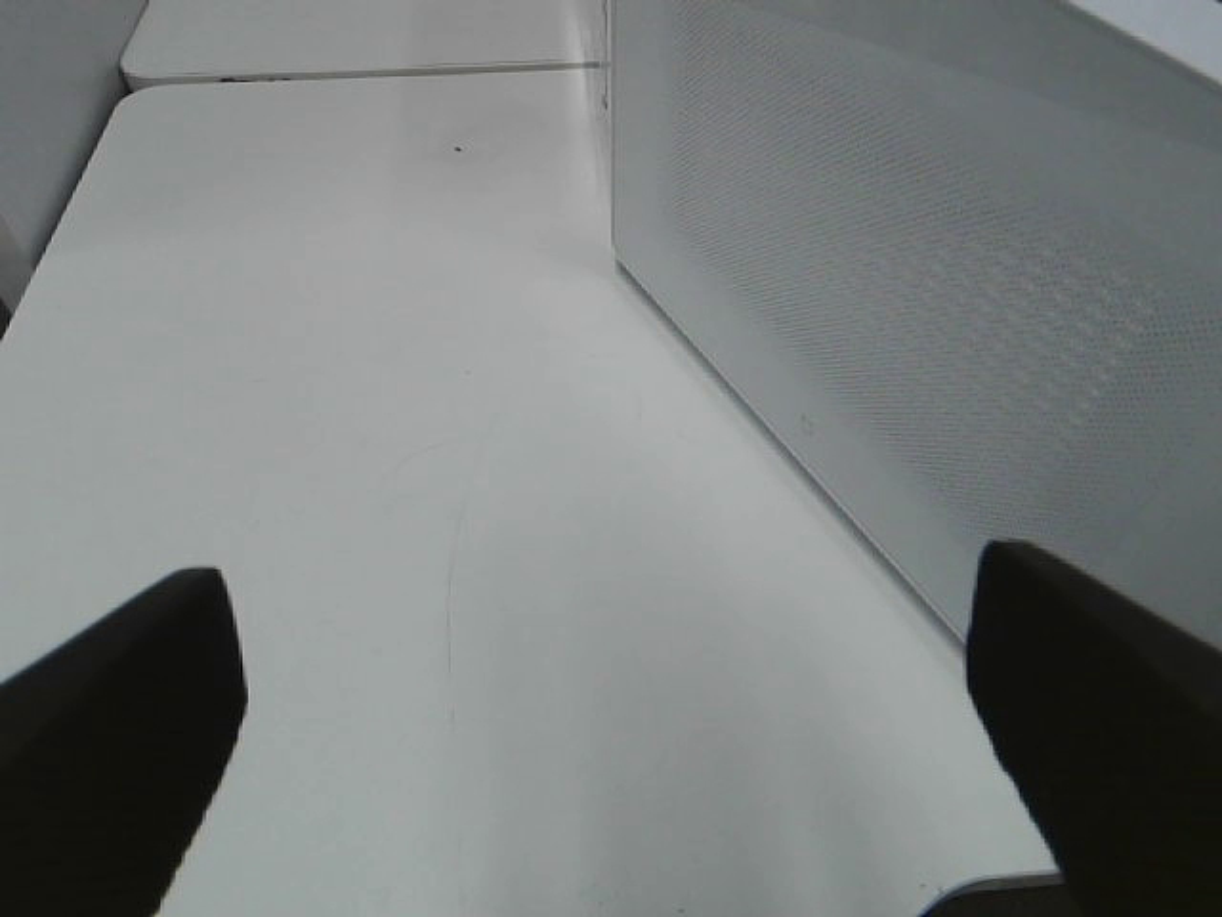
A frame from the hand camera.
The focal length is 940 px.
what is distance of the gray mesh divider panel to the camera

approx. 310 mm

